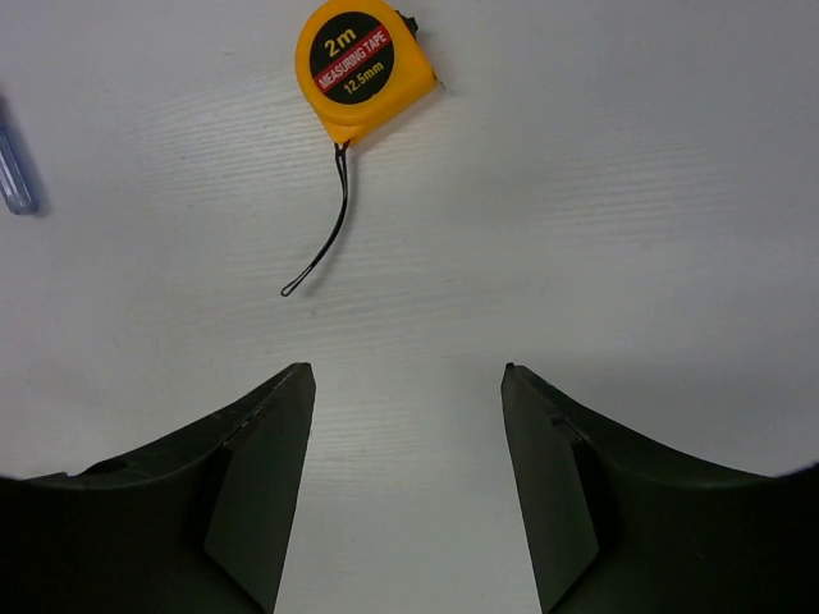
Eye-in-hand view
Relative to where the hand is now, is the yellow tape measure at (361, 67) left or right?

left

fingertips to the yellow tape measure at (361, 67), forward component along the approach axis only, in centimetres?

14.5

